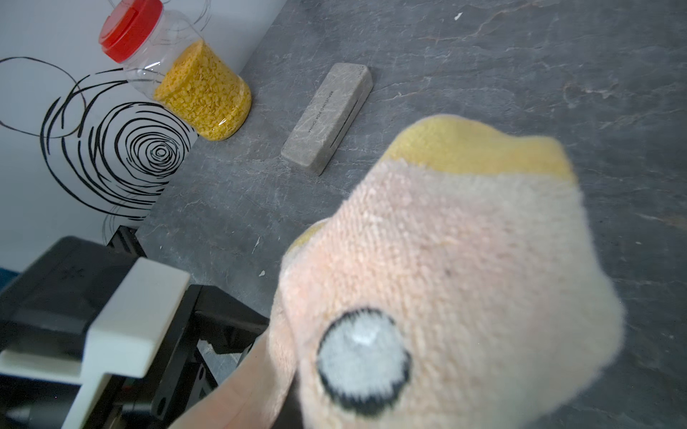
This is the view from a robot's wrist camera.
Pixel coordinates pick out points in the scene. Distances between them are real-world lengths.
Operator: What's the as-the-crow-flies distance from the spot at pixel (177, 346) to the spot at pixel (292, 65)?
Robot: roughly 0.480 m
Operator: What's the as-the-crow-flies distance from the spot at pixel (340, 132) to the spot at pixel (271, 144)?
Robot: roughly 0.144 m
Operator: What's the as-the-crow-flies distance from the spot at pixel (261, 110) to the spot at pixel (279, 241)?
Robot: roughly 0.266 m
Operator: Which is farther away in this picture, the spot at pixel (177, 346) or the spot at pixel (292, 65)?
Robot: the spot at pixel (292, 65)
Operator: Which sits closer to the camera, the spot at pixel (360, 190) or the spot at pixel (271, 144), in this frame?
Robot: the spot at pixel (360, 190)
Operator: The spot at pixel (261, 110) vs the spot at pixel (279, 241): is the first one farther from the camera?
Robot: yep
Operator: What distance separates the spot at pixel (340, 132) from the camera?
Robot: roughly 0.343 m
